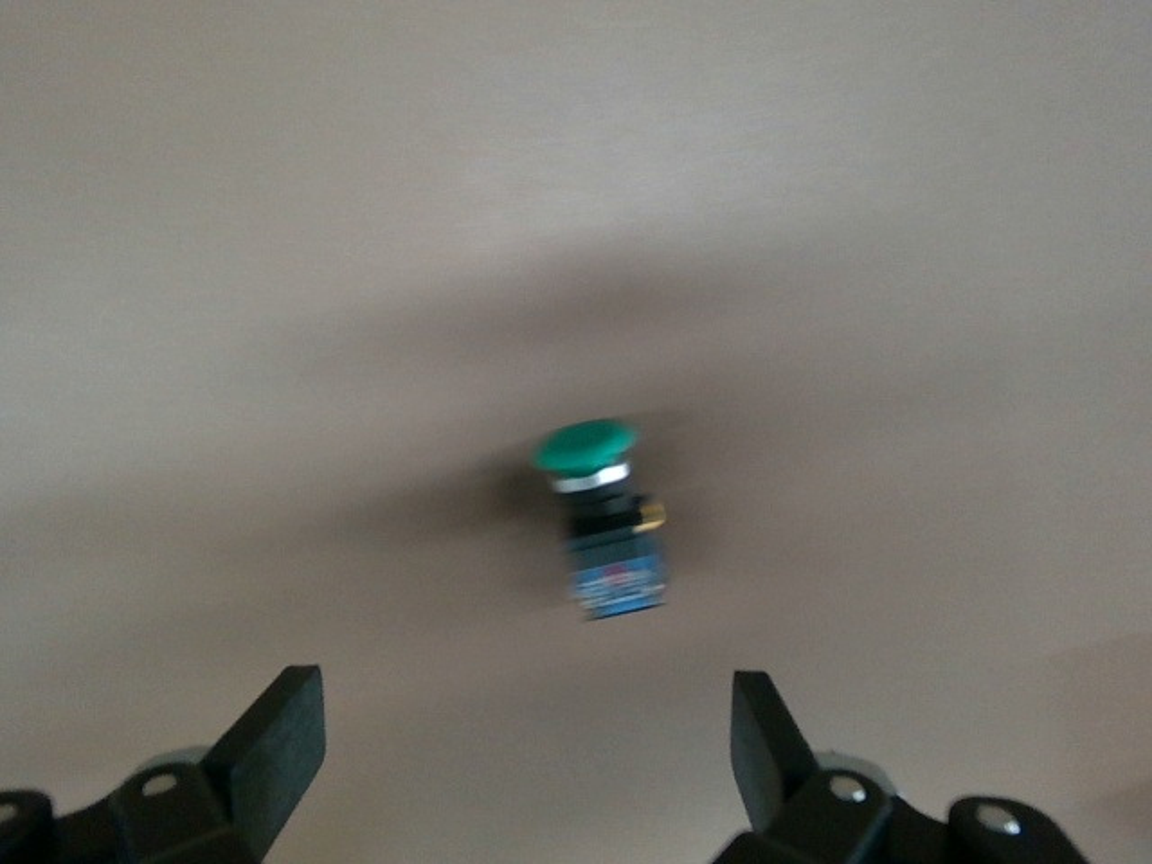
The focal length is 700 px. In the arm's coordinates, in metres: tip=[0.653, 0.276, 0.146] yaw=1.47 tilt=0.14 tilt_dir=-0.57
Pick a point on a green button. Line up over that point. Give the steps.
Green button: pixel (578, 450)
Spot straight below the gripper: (571, 503)
Offset right in the image ≈ 0.005 m
Offset up in the image ≈ 0.025 m
Image right, in the arm's axes = (cos(yaw), sin(yaw)) = (cos(1.47), sin(1.47)) = (0.101, 0.995)
Image up, in the arm's axes = (-sin(yaw), cos(yaw)) = (-0.995, 0.101)
Move = offset right · image right + offset up · image up = 0.005 · (0.101, 0.995) + 0.025 · (-0.995, 0.101) = (-0.024, 0.008) m
New position = tip + move = (0.653, 0.276) + (-0.024, 0.008) = (0.629, 0.284) m
Length of the move = √((-0.024)² + 0.008²) = 0.025 m
Already lined up (within 0.02 m)? 0.025 ≥ 0.02, so no
